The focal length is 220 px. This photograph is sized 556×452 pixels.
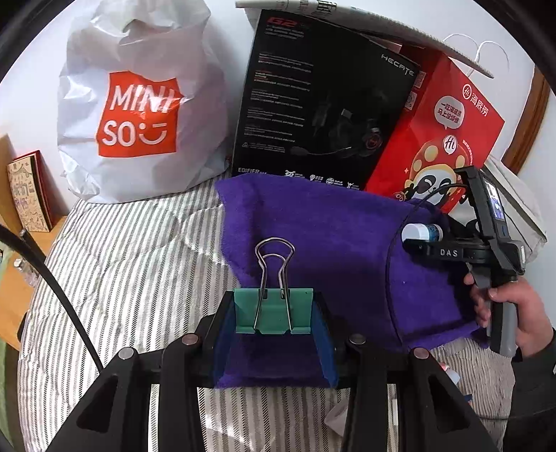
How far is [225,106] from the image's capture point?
22.0 cm

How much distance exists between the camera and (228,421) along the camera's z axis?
0.11 m

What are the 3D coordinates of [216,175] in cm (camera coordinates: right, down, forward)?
(-8.5, -7.1, 29.2)

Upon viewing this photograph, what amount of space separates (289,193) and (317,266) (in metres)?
0.09

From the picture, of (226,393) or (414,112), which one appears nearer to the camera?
(226,393)

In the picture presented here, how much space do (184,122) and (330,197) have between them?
0.19 meters

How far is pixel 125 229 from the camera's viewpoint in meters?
0.20

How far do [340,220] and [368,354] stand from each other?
8.94 inches

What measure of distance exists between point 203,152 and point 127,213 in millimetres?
119

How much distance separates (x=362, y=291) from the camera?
21.2 centimetres

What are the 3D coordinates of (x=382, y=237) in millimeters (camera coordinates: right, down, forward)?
(145, 14, 279)

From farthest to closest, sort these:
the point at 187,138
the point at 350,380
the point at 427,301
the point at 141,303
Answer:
the point at 427,301
the point at 187,138
the point at 141,303
the point at 350,380

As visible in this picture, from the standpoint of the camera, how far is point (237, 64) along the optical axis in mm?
201

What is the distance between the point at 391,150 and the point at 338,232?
0.492ft

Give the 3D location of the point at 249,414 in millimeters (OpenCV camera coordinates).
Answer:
(-20, 138, 117)

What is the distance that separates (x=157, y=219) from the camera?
8.86 inches

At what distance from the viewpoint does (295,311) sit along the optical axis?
0.11 meters

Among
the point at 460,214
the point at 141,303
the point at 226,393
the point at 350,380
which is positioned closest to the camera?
the point at 350,380

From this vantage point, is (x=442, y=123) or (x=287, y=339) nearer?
(x=287, y=339)

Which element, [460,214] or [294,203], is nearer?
[294,203]

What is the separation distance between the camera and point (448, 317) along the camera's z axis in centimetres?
20.8

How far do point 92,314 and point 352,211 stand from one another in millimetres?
326

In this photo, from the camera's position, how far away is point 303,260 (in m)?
0.22
